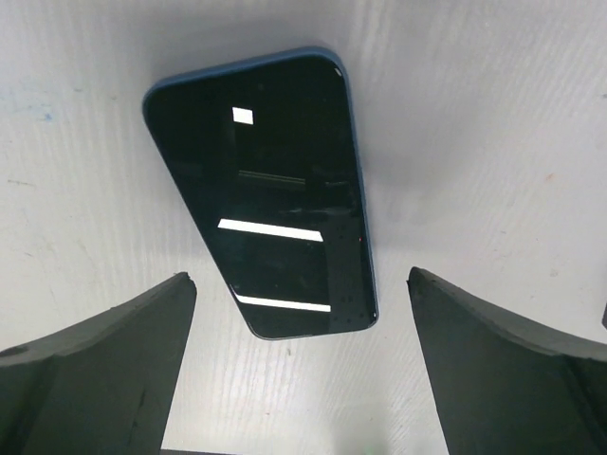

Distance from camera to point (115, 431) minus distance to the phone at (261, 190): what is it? -6 cm
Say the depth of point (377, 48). 12 cm
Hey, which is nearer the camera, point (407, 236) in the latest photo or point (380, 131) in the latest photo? point (380, 131) in the latest photo
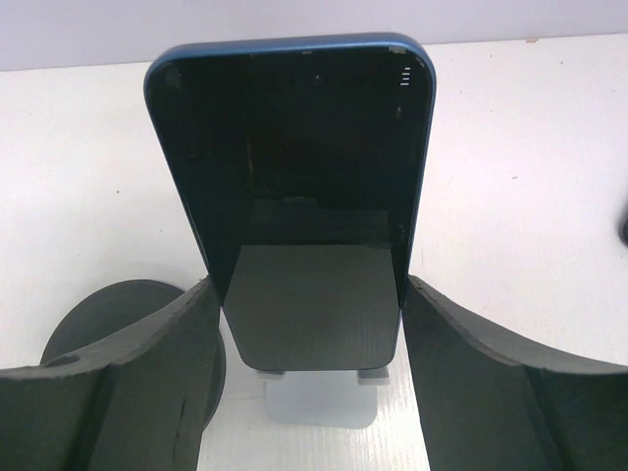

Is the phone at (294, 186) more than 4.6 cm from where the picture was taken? yes
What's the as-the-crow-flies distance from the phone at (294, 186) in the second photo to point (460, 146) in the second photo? 21 cm
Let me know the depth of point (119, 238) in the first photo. 18 cm
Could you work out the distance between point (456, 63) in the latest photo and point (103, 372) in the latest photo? 32 cm
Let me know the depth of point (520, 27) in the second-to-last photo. 12 cm
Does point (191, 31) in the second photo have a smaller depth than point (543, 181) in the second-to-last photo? no
